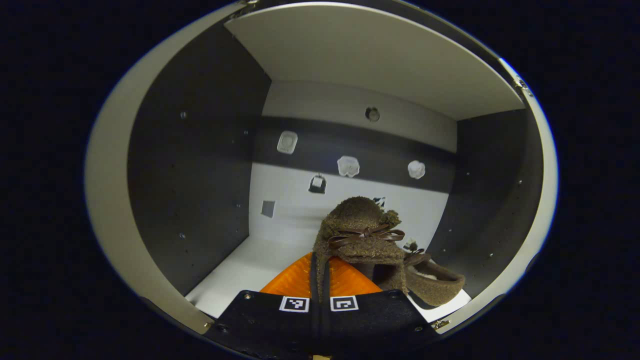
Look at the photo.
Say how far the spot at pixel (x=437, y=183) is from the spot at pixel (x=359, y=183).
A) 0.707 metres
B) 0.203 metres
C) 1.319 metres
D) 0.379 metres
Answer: B)
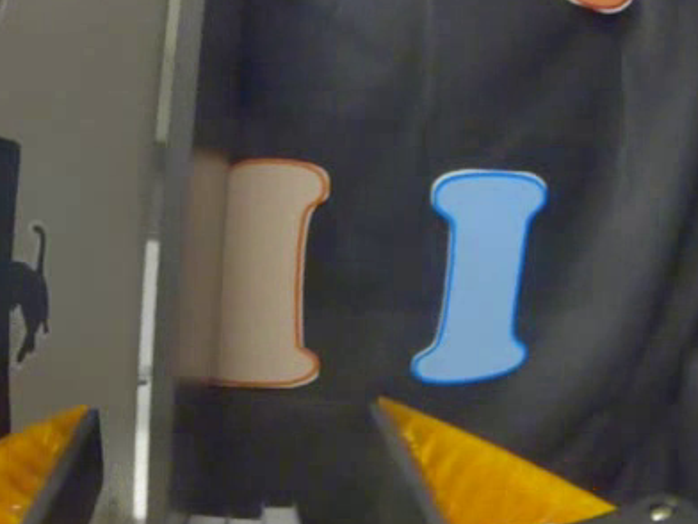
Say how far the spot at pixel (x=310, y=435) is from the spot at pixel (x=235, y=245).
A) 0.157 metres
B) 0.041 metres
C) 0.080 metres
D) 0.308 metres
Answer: D)
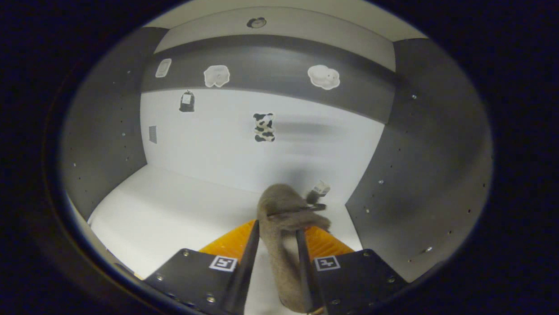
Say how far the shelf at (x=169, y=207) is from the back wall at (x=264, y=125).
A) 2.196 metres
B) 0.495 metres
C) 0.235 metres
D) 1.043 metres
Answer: C)
